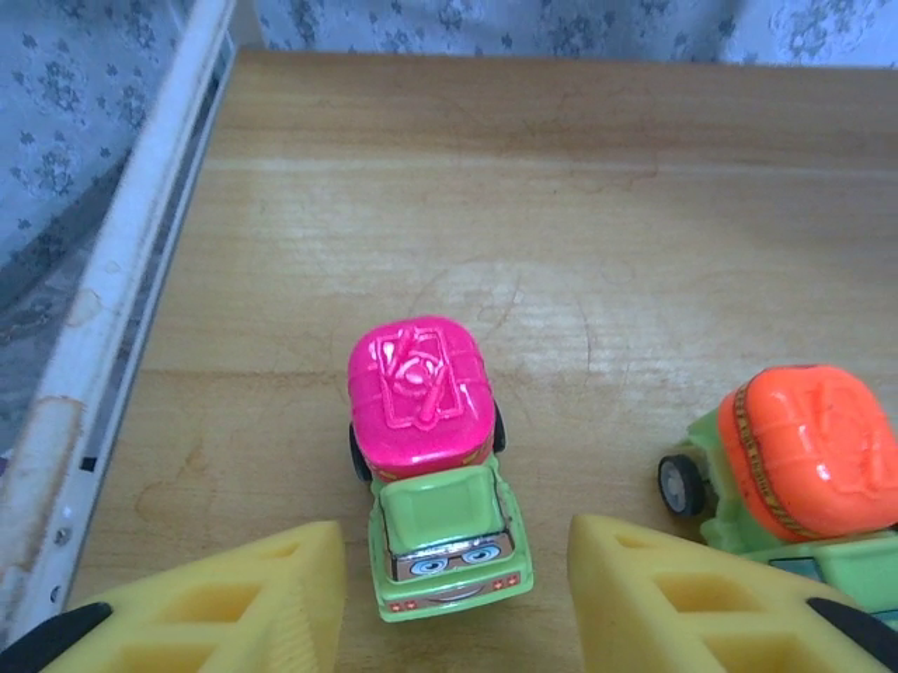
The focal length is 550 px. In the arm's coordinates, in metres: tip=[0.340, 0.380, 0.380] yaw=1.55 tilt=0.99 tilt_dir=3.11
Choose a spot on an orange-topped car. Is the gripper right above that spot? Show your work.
Orange-topped car: at (807, 463)
Spot straight below the gripper: (457, 544)
Offset right in the image ≈ 0.058 m
Offset up in the image ≈ 0.009 m
Image right, in the arm's axes = (cos(yaw), sin(yaw)) = (cos(1.55), sin(1.55)) = (0.021, 1.000)
Image up, in the arm's axes = (-sin(yaw), cos(yaw)) = (-1.000, 0.021)
Move = offset right * image right + offset up * image up = 0.058 * (0.021, 1.000) + 0.009 * (-1.000, 0.021) = (-0.008, 0.058) m
Target = tip + move = (0.340, 0.380) + (-0.008, 0.058) = (0.332, 0.438) m
Distance to move = sqrt((-0.008)^2 + 0.058^2) = 0.059 m
Lined up (within 0.02 m)? 0.059 >= 0.02, so no
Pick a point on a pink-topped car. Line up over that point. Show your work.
Pink-topped car: at (428, 463)
Spot straight below the gripper: (457, 544)
Offset right in the image ≈ -0.004 m
Offset up in the image ≈ 0.009 m
Image right, in the arm's axes = (cos(yaw), sin(yaw)) = (cos(1.55), sin(1.55)) = (0.021, 1.000)
Image up, in the arm's axes = (-sin(yaw), cos(yaw)) = (-1.000, 0.021)
Move = offset right * image right + offset up * image up = -0.004 * (0.021, 1.000) + 0.009 * (-1.000, 0.021) = (-0.009, -0.004) m
Target = tip + move = (0.340, 0.380) + (-0.009, -0.004) = (0.331, 0.376) m
Distance to move = sqrt((-0.009)^2 + (-0.004)^2) = 0.010 m
Lined up before moving (within 0.02 m)? 0.010 < 0.02, so yes
